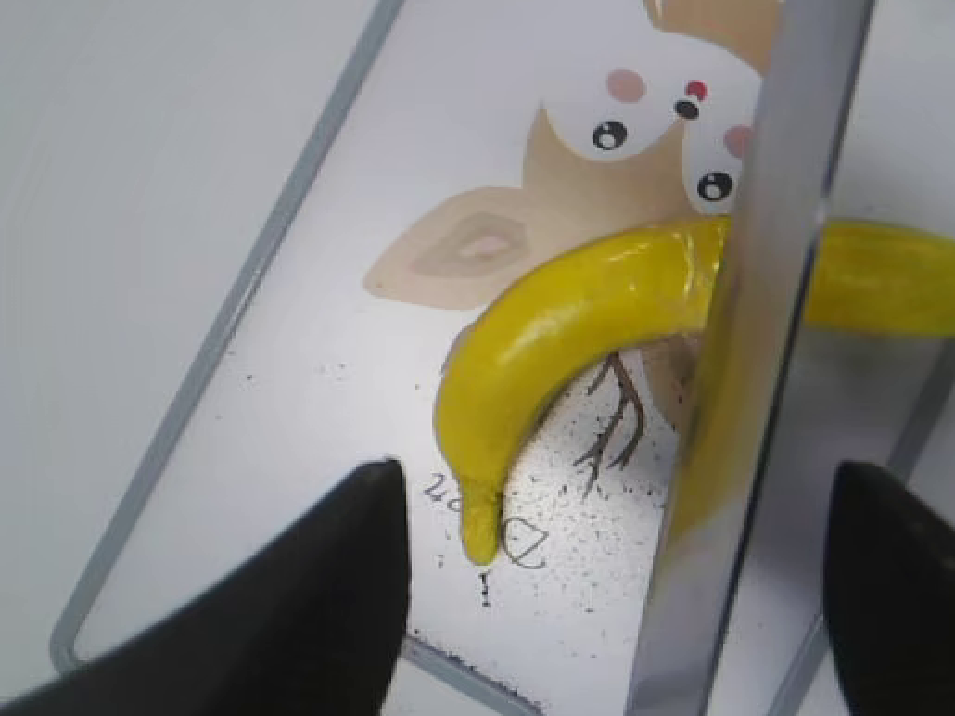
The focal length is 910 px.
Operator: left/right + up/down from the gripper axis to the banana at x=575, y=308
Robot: It's 1.0 cm to the left and 2.5 cm down.
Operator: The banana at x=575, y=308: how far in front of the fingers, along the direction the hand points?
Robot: Still 14.4 cm.
